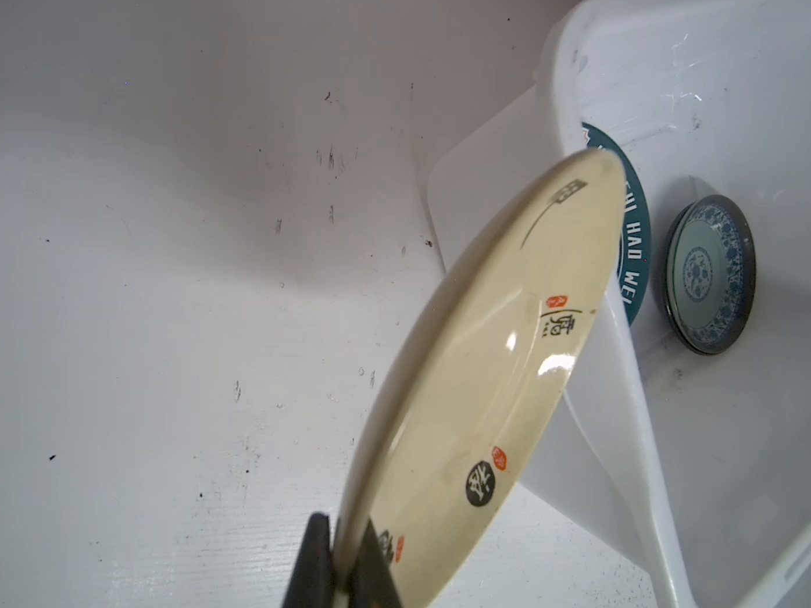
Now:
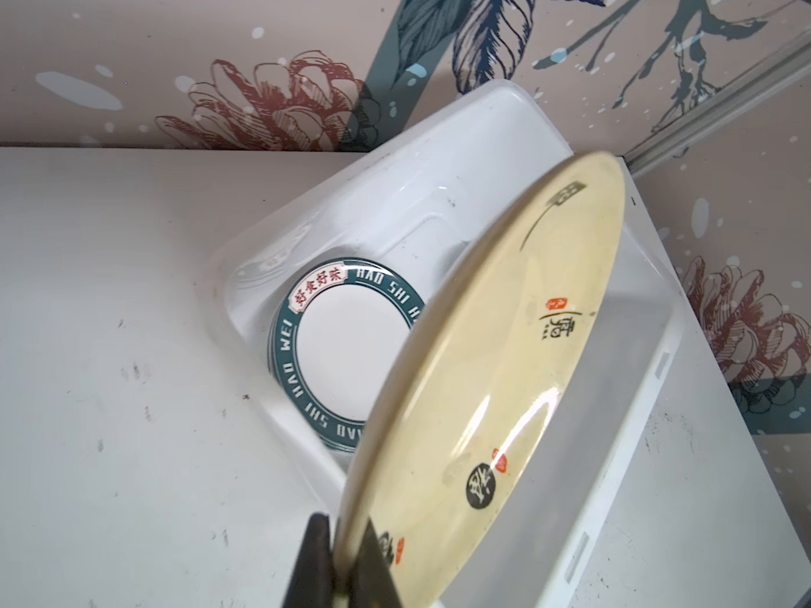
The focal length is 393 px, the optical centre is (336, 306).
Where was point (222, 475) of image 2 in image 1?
[386, 315]
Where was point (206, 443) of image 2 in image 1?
[379, 274]
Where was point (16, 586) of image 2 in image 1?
[172, 335]
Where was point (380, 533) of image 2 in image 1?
moved
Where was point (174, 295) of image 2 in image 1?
[388, 90]
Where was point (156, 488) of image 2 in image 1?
[321, 298]
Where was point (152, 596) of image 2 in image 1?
[294, 404]
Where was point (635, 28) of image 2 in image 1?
out of view
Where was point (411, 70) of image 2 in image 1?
out of view
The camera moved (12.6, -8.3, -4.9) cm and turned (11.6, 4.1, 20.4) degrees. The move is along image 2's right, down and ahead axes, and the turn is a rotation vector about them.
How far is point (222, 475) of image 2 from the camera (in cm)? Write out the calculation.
Same point in image 1: (386, 315)
Lens distortion: small, but non-square pixels can throw off triangulation
Estimated depth ≈ 34.1 cm
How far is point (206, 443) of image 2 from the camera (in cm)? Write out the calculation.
Same point in image 1: (379, 274)
Lens distortion: small, but non-square pixels can throw off triangulation
Estimated depth ≈ 34.4 cm
